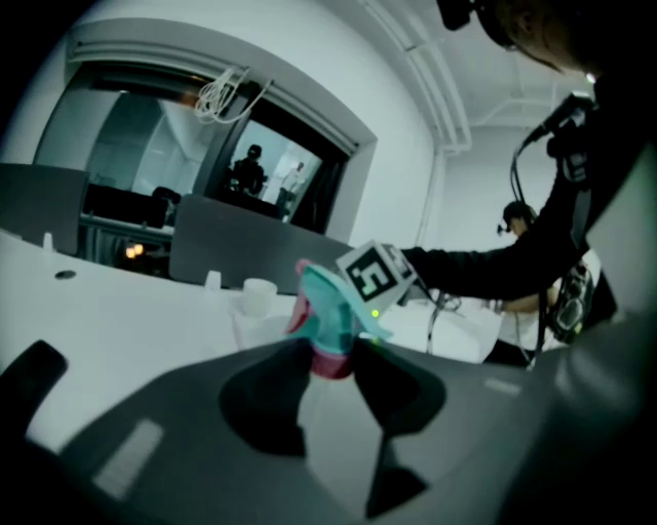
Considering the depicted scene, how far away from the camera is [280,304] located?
466 mm

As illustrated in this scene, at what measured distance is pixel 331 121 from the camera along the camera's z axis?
0.772 m

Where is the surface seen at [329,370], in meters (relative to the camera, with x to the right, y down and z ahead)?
(0.000, 0.072, 0.090)

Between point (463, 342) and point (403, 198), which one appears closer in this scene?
point (463, 342)

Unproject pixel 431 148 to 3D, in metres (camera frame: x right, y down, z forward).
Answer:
(1.233, -1.389, 1.414)

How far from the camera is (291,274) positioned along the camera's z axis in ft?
1.709

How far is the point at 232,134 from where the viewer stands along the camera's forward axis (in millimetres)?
577

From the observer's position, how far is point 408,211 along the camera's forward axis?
4.289 ft

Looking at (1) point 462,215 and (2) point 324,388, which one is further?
(1) point 462,215

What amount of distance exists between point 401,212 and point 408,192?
8.33 inches

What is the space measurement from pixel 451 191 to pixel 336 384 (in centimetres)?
233.0

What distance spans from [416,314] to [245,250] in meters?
0.925

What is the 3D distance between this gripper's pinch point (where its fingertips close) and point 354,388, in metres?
0.209

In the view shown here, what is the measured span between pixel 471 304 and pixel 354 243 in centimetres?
153.7

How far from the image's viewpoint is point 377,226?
104.1 centimetres

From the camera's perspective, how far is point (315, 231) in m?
1.110

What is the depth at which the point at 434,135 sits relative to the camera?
1.396 metres

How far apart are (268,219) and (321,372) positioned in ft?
1.413

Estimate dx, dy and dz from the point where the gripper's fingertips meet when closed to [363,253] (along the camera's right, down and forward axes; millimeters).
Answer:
(34, -65, 78)

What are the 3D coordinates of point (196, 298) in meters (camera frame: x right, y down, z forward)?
(-0.333, 0.091, 0.314)

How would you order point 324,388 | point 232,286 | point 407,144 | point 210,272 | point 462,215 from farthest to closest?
point 462,215
point 407,144
point 232,286
point 210,272
point 324,388

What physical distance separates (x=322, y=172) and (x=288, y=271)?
3.118 feet

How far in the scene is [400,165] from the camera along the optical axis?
1.063 meters

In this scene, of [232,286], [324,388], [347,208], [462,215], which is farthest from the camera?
[462,215]

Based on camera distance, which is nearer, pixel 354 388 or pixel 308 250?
pixel 354 388

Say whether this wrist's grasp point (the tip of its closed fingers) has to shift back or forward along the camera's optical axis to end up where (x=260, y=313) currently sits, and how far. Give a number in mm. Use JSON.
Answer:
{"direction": "forward", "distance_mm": 242}

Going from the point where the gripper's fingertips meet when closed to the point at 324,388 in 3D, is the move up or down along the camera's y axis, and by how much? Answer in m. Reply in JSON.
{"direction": "down", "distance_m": 0.153}
